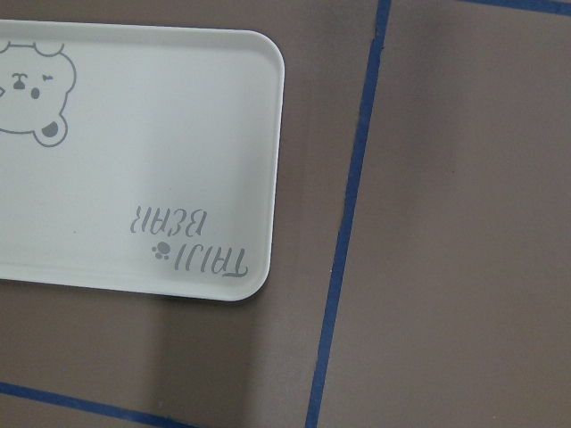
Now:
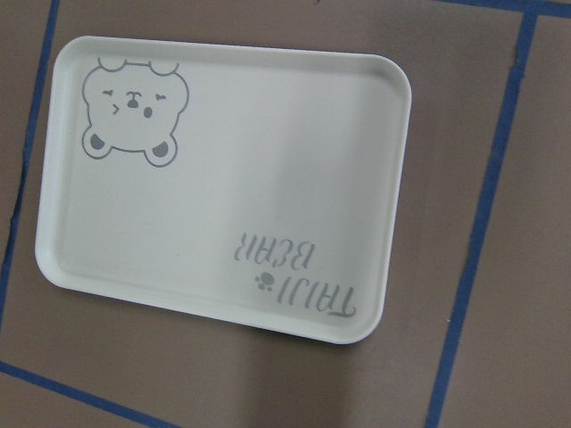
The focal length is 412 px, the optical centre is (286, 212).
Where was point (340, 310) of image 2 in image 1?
[233, 271]
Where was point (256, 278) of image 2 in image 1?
[153, 248]
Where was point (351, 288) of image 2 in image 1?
[242, 249]
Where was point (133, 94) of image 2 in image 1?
[19, 76]
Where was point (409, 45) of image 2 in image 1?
[281, 22]
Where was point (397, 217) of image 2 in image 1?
[280, 180]
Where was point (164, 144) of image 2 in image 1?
[54, 123]
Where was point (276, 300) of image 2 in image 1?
[173, 268]
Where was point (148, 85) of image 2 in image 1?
[34, 66]
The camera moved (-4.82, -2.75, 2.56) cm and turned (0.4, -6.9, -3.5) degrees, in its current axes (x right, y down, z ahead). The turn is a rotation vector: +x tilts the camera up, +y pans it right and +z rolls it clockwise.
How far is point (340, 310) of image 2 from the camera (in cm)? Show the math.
Match in image 1: (233, 271)
Lens distortion: small
Corrected for the turn = (233, 271) rotated by (-0.4, 6.9, 3.5) degrees = (279, 272)
Parallax in x = 279 − 340 = -61 px
Pixels from centre = 279 − 286 = -7 px
Depth = (focal length × move right − pixels from centre × move ahead) / parallax = (412 × (-4.82) − (-7) × 2.56) / (-61) = (-1985.84 − (-17.92)) / (-61) = -1967.92 / (-61) = 32.3 cm
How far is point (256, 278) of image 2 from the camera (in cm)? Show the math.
Match in image 1: (153, 248)
Lens distortion: small
Corrected for the turn = (153, 248) rotated by (-0.4, 6.9, 3.5) degrees = (204, 243)
Parallax in x = 204 − 256 = -52 px
Pixels from centre = 204 − 286 = -82 px
Depth = (focal length × move right − pixels from centre × move ahead) / parallax = (412 × (-4.82) − (-82) × 2.56) / (-52) = (-1985.84 − (-209.92)) / (-52) = -1775.92 / (-52) = 34.2 cm
